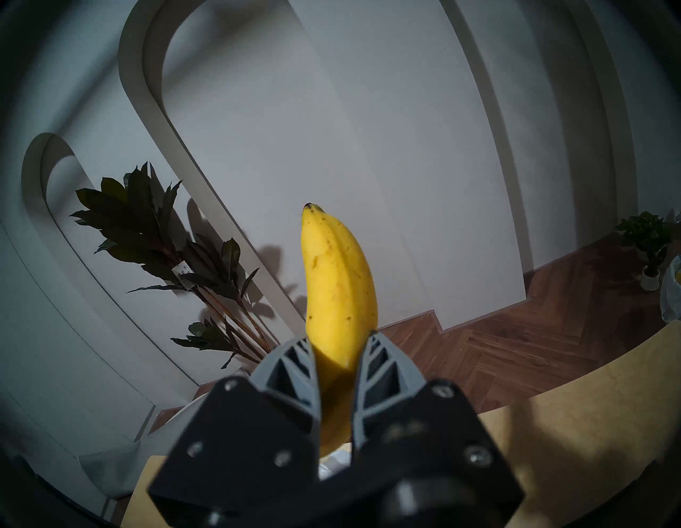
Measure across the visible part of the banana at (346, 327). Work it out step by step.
True size ≈ 3.2 cm
Edge pixels: (306, 330), (376, 326)
Size in the image = √((376 - 306)² + (330 - 326)²) = 70 px
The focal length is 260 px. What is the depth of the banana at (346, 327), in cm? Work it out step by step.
Depth = focal length · true size / size in the image = 260 · 3.2 / 70 = 11.9 cm
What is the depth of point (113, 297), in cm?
172.1
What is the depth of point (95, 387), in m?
1.652
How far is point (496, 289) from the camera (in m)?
1.309
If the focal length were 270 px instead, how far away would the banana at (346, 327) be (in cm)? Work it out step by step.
Depth = focal length · true size / size in the image = 270 · 3.2 / 70 = 12.3 cm
